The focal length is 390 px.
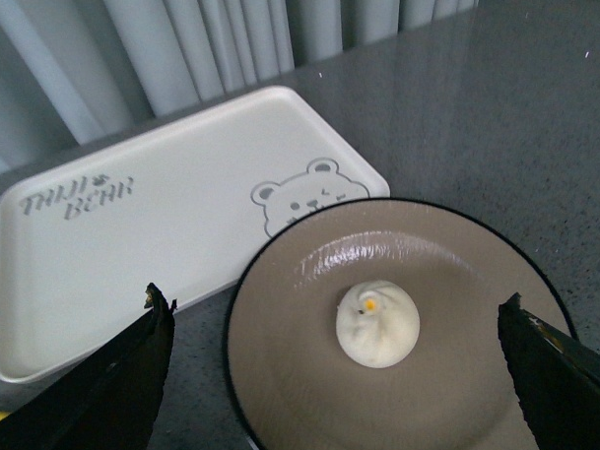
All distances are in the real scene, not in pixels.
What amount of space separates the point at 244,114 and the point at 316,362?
0.36 metres

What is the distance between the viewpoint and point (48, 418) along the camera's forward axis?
61mm

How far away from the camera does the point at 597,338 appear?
276mm

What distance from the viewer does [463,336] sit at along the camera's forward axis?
26.7cm

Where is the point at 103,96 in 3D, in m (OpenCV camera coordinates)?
(-0.251, -0.164, 0.502)

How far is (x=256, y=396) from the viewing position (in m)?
0.23

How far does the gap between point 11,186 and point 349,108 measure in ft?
1.41

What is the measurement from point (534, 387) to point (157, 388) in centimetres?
8.4

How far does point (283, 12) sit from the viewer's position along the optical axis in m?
0.52

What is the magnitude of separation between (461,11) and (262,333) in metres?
0.65

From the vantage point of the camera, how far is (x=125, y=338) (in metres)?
0.08

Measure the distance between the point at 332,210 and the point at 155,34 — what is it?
33.0 centimetres

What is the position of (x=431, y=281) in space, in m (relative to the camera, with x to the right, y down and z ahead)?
(0.099, 0.042, 0.296)

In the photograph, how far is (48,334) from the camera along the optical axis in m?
0.33

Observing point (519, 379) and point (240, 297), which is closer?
point (519, 379)

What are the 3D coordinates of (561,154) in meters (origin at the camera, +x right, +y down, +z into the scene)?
(0.271, -0.074, 0.409)

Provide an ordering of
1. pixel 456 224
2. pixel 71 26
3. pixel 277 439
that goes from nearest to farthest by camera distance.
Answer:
pixel 277 439
pixel 456 224
pixel 71 26

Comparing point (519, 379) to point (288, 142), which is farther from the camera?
point (288, 142)

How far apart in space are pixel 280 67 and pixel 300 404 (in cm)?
48.4

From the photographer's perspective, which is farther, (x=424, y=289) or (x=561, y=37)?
(x=561, y=37)

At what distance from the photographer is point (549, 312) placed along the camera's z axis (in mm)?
249

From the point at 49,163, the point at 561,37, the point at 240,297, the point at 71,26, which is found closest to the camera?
the point at 240,297

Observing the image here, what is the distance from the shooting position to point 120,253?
15.00 inches
